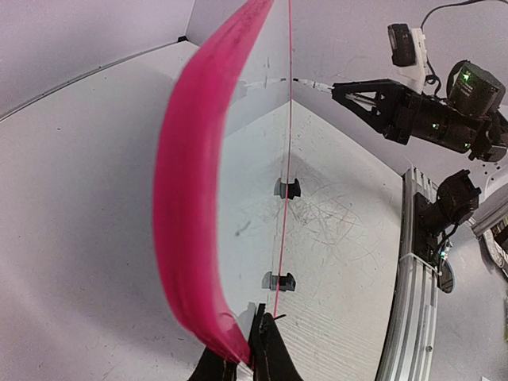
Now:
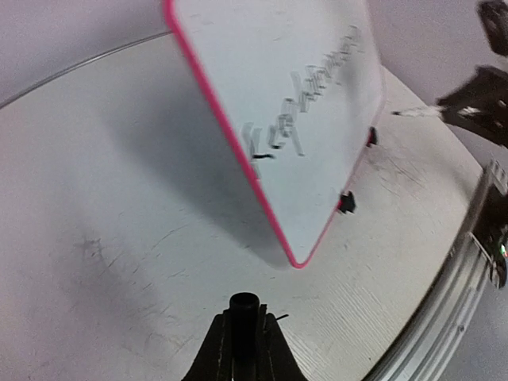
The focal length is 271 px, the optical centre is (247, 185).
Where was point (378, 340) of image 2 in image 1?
out of view
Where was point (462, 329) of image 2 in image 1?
[430, 349]
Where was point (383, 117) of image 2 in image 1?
[297, 157]
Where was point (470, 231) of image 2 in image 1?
[410, 251]
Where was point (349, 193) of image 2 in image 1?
[288, 271]
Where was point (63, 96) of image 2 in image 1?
out of view
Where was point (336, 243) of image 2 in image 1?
[287, 324]
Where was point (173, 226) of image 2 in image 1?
[106, 366]
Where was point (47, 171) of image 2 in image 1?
out of view
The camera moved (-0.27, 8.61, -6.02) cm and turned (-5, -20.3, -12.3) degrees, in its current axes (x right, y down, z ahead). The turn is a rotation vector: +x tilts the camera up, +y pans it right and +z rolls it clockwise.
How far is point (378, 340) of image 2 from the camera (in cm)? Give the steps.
Same point in image 1: out of view, so can't triangulate
Estimated depth ≈ 28.7 cm
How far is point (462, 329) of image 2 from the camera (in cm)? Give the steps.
Same point in image 1: (430, 349)
Lens distortion: too large to triangulate
Estimated depth ≈ 28.8 cm
